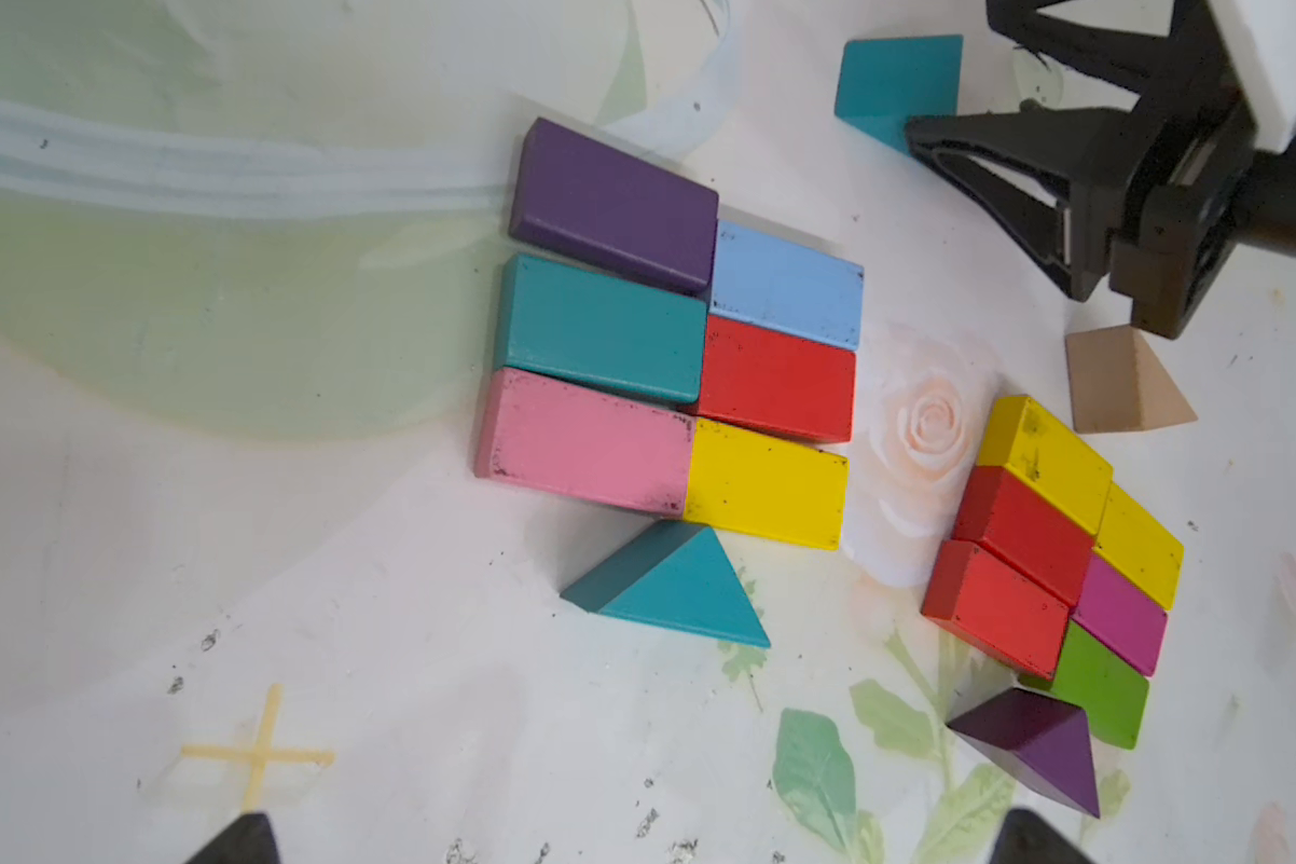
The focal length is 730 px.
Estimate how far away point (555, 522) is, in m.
0.21
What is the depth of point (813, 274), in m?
0.24
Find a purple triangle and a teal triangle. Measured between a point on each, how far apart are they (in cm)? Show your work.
Purple triangle: at (1038, 742), depth ~ 25.9 cm
Teal triangle: at (680, 589), depth ~ 19.7 cm
Offset across the image ~ 14.5 cm
Depth offset = 25.9 - 19.7 = 6.2 cm
Distance = sqrt(offset across the image**2 + depth offset**2) = sqrt(14.5**2 + 6.2**2) = 15.8 cm
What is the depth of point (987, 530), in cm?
27.3
